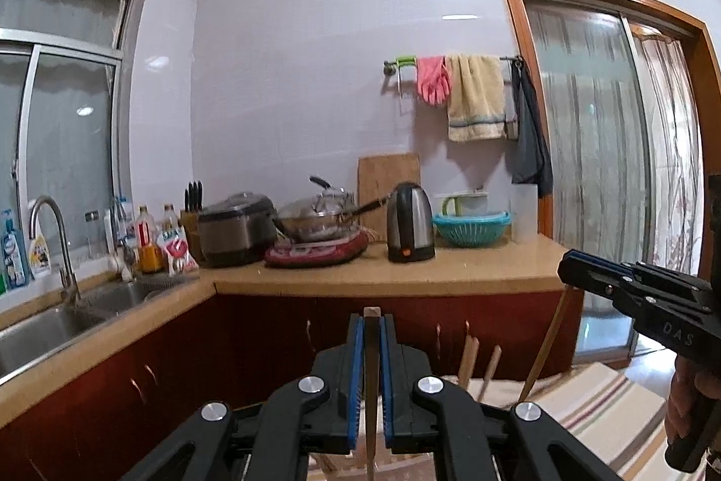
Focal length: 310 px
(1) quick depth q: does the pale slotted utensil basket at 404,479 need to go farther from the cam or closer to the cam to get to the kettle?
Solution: farther
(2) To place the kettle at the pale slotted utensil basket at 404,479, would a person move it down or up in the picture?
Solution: down
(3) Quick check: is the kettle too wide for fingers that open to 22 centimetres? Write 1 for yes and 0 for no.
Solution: 0
